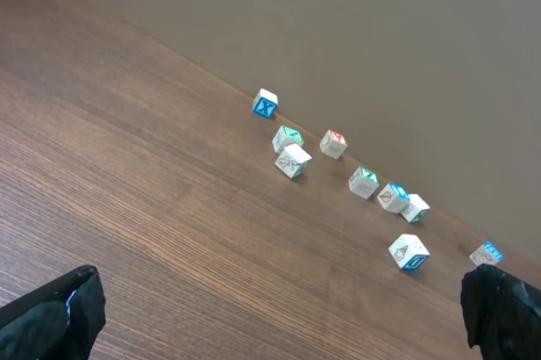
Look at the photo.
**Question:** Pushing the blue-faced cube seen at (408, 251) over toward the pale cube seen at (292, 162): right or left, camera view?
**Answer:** left

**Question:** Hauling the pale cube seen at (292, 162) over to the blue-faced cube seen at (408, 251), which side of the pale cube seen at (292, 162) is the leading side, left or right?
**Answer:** right

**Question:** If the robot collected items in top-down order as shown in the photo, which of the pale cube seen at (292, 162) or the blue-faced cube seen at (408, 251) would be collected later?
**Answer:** the blue-faced cube

